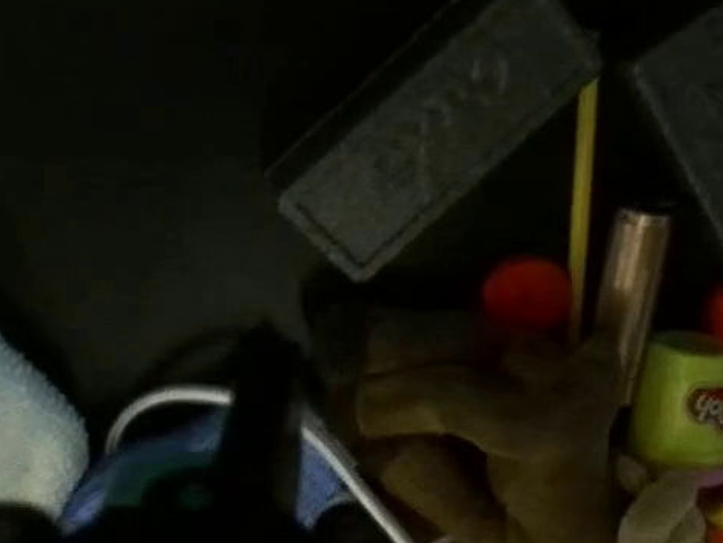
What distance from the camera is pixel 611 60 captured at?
40.8 cm

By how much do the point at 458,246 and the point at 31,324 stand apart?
0.533 ft

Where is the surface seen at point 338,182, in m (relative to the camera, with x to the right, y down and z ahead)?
(-0.008, -0.030, 0.383)

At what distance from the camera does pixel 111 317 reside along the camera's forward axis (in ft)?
1.403

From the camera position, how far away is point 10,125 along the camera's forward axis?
392 millimetres

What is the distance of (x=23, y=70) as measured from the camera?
0.385 m

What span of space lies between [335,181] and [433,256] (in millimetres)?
69

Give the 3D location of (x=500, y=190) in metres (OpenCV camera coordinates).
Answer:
(0.053, -0.031, 0.428)

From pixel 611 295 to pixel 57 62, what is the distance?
0.706 feet

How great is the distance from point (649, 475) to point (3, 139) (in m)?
0.266

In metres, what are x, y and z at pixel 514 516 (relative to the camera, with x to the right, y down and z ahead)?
(0.054, 0.086, 0.403)

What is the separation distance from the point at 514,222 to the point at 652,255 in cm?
5.4

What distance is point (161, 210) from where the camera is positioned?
1.358ft

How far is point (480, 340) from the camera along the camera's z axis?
425mm

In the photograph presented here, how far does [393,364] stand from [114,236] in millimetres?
112

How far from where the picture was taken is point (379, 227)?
393 millimetres

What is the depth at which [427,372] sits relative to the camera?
411 mm

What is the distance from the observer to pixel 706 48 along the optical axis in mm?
391
